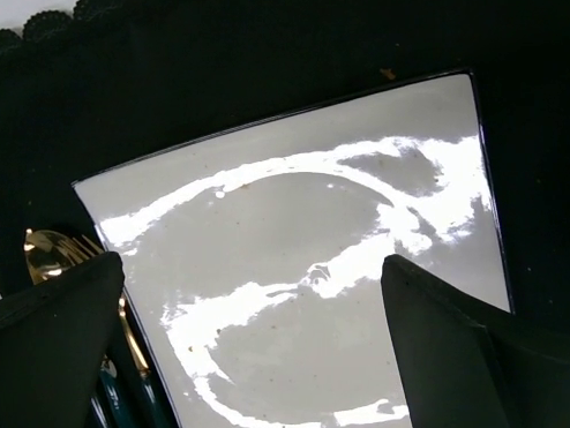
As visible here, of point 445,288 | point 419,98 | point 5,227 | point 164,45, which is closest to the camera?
point 445,288

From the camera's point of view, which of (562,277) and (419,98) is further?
(562,277)

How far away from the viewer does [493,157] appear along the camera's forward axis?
0.755 ft

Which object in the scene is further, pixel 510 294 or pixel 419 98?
pixel 510 294

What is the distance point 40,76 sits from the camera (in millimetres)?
253

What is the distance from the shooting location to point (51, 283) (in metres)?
0.109

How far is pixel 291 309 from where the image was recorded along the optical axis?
10.52 inches

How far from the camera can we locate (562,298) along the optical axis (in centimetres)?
24.6

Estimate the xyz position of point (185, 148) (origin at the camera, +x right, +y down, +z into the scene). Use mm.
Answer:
(-53, -35, 238)

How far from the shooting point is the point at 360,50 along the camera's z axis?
0.736 ft

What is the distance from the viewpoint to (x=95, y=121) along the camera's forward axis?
0.840 feet

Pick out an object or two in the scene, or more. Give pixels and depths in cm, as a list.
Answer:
- plate (292,232): 25.1 cm

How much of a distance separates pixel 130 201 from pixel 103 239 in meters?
0.031

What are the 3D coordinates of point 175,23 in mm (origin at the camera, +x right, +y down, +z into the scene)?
(-58, -101, 234)

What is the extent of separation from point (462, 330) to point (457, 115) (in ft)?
0.480

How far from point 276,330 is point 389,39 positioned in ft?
0.567

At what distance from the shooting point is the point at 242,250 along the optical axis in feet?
0.850

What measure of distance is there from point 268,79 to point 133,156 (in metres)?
0.091
